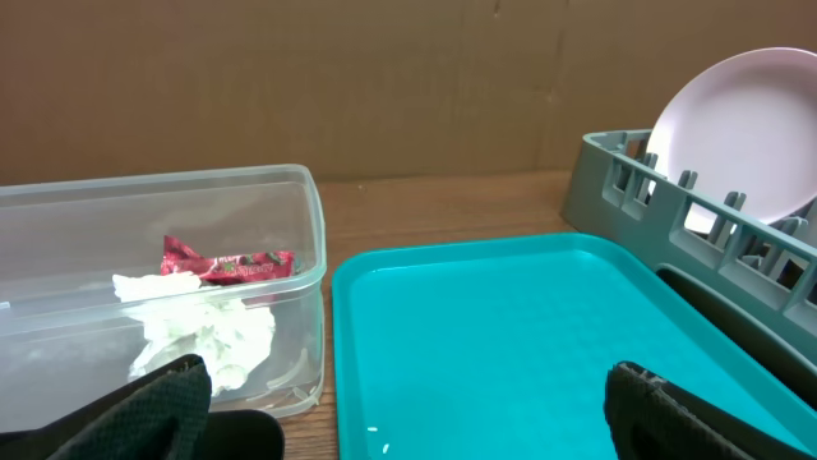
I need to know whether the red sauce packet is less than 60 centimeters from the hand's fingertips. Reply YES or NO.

YES.

